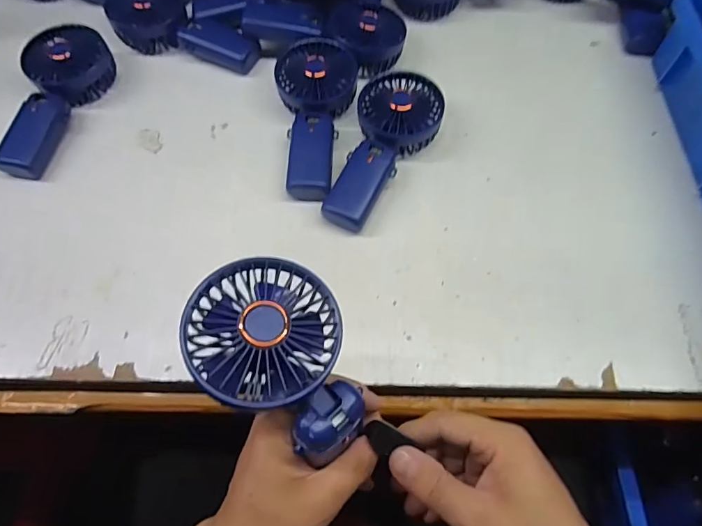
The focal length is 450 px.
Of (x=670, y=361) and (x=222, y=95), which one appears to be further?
(x=222, y=95)

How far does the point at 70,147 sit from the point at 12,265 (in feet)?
0.466

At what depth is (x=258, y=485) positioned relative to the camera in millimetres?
254

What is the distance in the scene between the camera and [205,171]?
0.476 meters

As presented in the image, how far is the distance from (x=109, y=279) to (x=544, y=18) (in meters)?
0.612

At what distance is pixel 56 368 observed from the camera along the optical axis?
0.383 meters

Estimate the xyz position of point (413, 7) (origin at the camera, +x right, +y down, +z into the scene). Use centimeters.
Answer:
(8.1, -32.8, 57.5)

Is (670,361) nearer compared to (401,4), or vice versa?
(670,361)

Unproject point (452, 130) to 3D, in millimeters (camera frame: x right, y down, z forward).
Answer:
(112, -146, 493)

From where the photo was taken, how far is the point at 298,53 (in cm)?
49.5

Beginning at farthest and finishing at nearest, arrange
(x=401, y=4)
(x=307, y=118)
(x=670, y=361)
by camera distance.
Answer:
(x=401, y=4) > (x=307, y=118) > (x=670, y=361)

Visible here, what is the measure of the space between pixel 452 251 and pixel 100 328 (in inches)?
12.83

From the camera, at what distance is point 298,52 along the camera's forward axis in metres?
0.495

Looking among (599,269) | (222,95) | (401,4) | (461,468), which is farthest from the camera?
(401,4)

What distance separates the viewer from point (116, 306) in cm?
40.6

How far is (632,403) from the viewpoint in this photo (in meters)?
0.382

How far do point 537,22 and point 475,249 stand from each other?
1.195 ft

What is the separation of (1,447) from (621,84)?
1085 mm

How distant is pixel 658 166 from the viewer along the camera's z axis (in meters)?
0.474

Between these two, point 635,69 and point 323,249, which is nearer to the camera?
point 323,249

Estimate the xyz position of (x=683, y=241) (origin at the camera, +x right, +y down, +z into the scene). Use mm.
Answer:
(326, -21, 432)

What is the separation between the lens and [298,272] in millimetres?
269

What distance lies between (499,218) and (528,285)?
76 mm
